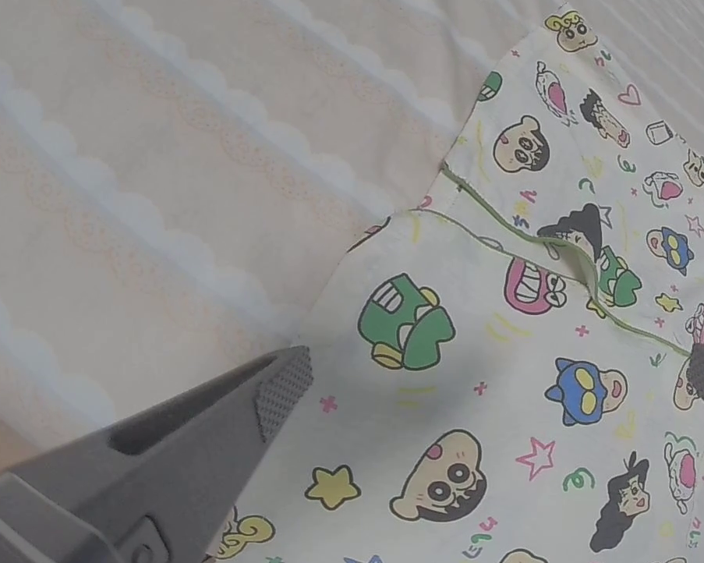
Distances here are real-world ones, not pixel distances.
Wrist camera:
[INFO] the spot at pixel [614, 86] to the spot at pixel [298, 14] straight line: 28 cm
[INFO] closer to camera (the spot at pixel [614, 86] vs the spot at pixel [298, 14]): the spot at pixel [298, 14]
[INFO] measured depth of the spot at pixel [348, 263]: 20 cm
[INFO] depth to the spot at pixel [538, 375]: 22 cm
